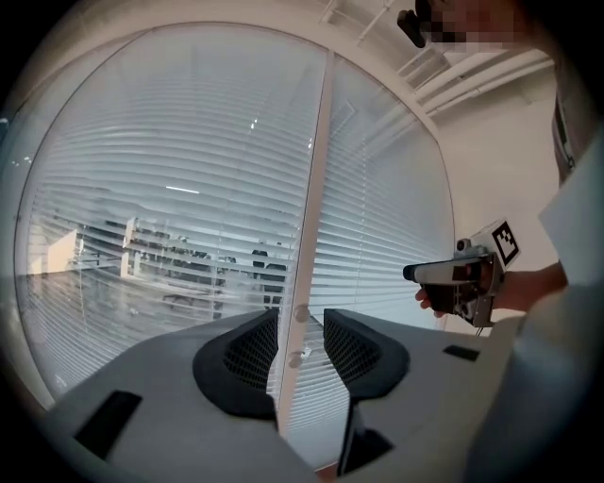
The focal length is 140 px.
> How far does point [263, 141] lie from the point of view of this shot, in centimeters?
27.0
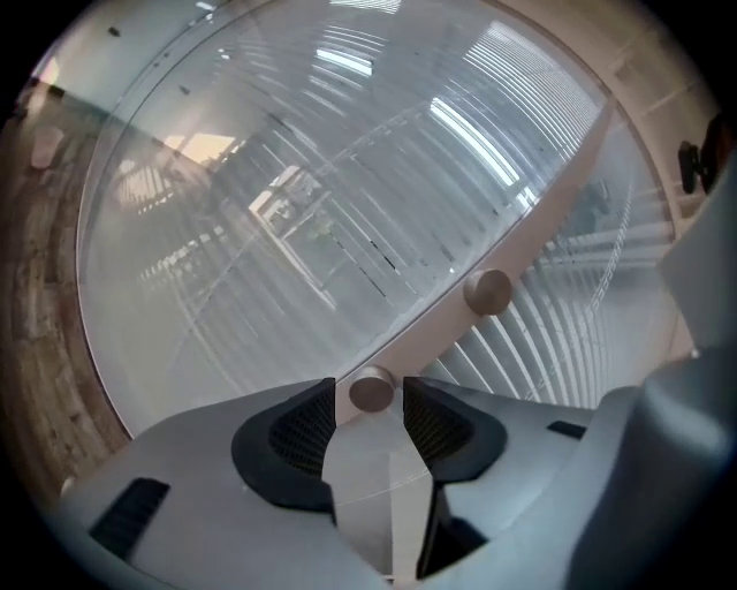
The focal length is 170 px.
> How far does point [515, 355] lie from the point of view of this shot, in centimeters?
14.4
